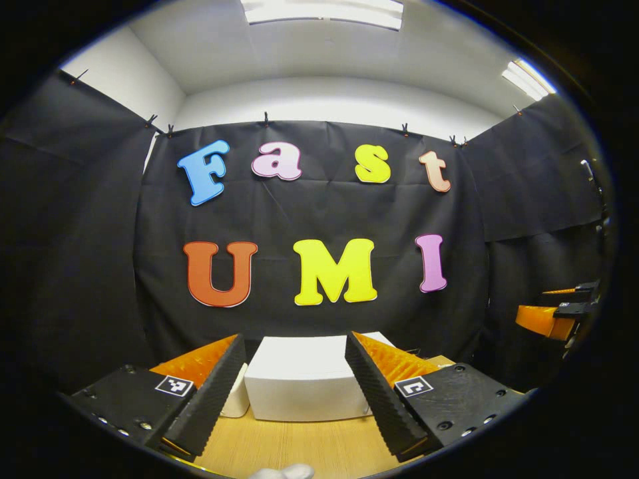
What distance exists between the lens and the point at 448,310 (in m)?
0.83

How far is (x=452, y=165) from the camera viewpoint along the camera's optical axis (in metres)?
1.00

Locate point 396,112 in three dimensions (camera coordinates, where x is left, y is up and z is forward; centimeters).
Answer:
(-50.0, 90.1, 104.6)

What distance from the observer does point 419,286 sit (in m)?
0.84

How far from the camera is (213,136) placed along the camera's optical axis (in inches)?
32.54

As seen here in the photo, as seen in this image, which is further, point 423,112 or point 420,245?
point 423,112

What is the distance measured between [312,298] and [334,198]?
0.46 metres

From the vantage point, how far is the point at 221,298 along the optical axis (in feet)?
2.31

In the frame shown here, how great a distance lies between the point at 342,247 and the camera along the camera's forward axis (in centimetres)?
83.6

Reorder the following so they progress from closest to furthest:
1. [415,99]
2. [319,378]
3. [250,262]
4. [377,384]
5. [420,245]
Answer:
[377,384], [319,378], [250,262], [420,245], [415,99]

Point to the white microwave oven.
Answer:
[304, 380]

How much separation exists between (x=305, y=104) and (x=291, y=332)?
4.349ft

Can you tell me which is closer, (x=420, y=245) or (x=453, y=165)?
(x=420, y=245)

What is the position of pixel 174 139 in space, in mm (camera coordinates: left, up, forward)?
(722, 590, 784)

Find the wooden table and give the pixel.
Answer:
[304,446]

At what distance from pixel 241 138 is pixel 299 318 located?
0.94 metres

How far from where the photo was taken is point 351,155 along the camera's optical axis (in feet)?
3.01

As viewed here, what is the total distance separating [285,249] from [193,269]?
374 mm

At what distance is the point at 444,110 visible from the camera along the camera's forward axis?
3.713 feet

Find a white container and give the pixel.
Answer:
(236,399)
